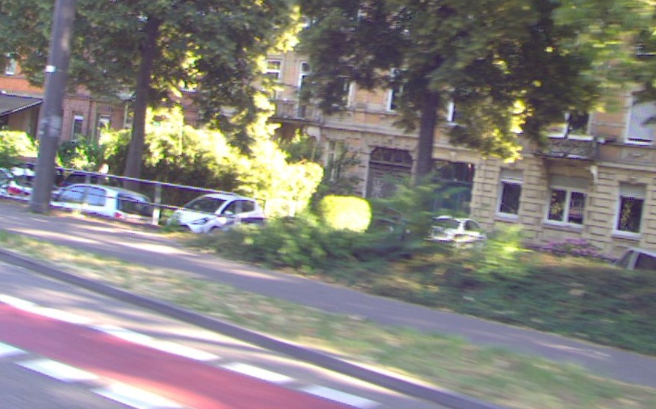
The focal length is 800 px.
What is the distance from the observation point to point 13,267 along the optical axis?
33.4 feet

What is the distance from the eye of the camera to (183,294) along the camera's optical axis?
894cm

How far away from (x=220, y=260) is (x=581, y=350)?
5.93 meters

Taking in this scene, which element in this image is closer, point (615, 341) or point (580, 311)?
point (615, 341)

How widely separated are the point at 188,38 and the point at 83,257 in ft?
70.4

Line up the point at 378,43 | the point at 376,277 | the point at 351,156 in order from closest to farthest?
the point at 376,277
the point at 378,43
the point at 351,156

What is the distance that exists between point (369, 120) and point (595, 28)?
27540 mm

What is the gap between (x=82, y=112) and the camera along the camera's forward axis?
48303mm

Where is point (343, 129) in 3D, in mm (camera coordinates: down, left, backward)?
(-3491, -818, -38523)

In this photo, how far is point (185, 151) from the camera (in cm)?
3493

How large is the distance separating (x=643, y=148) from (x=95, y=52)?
21.0m

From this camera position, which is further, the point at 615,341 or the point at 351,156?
the point at 351,156

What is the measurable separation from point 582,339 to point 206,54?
18.5 meters

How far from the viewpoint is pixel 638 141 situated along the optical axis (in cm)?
3182

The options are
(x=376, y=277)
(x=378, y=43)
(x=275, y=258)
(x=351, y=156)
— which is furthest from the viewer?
(x=351, y=156)

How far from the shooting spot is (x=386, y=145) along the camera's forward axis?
1479 inches

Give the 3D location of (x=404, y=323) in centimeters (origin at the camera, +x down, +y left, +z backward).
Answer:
(122, -83, -855)

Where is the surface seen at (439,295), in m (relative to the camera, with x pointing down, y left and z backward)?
(1.13, -1.43, -10.17)

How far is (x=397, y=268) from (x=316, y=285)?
1.22 meters

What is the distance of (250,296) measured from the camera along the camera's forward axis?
30.0 ft

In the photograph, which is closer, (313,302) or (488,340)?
(488,340)

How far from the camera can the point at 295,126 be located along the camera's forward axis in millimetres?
40130

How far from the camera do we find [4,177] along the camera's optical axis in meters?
17.6
